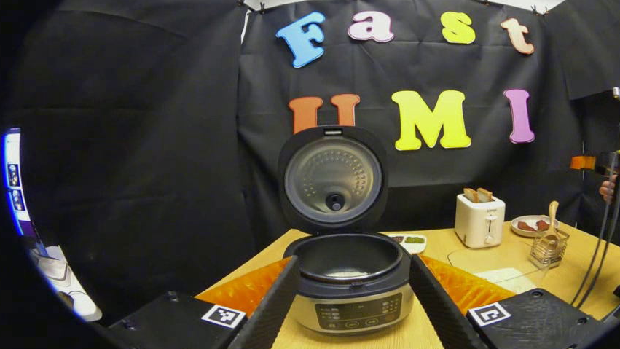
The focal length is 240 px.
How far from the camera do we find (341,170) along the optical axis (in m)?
0.467

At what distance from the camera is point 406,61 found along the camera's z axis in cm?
87.9

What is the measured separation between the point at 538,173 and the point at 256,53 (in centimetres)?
160.7

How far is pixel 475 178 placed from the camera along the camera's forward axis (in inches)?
32.84

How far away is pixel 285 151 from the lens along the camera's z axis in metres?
0.450

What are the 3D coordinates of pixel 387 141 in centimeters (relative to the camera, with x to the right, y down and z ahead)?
(33.2, -16.0, 94.7)

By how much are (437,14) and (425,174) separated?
958 millimetres

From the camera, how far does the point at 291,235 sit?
0.928m

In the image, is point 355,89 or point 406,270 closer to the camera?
point 406,270

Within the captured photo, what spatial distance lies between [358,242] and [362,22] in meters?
1.116

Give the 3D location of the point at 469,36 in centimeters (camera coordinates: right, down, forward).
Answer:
(75.4, -79.8, 75.5)

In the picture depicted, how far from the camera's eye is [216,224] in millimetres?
981

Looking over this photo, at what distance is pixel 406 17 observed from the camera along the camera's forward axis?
83.4 cm

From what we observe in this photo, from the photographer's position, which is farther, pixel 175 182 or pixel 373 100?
pixel 373 100

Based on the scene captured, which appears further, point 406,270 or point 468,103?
point 468,103

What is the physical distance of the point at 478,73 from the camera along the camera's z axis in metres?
0.783

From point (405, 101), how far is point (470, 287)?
989 mm

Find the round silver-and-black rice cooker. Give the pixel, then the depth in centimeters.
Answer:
(353, 283), 30.5 centimeters
